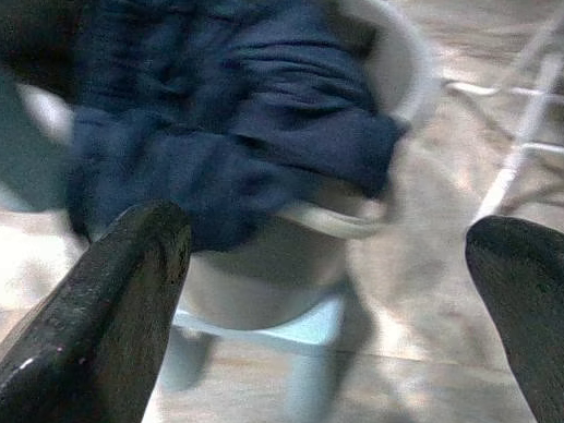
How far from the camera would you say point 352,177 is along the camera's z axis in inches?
9.85

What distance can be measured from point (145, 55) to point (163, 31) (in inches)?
0.84

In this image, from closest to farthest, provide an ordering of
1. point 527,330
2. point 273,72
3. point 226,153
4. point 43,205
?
point 527,330
point 226,153
point 273,72
point 43,205

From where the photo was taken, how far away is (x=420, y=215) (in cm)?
98.8

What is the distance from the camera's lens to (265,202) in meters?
0.229

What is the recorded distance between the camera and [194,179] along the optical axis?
0.224 meters

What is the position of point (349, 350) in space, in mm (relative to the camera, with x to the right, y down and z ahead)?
(121, 249, 787)

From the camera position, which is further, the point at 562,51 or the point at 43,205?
the point at 562,51

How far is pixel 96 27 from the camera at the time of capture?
28.5cm

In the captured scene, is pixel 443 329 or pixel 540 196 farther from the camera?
pixel 540 196

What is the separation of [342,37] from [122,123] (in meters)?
0.189

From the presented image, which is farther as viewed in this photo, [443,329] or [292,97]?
[443,329]

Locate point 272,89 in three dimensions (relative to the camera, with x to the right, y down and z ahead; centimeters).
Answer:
(-0.6, -7.6, 27.5)

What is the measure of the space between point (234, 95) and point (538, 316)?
0.252 metres

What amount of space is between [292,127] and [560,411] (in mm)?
212

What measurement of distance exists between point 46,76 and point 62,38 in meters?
0.026

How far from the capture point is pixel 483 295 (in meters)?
0.096

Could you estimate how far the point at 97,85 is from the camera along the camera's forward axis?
286mm

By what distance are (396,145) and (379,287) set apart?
643 millimetres

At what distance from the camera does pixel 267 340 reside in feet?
1.725

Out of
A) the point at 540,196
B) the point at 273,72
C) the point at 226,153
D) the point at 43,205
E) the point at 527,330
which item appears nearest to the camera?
the point at 527,330

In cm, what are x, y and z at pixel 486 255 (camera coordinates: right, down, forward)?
(4.4, 0.9, 9.2)

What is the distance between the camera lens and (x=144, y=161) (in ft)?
0.779
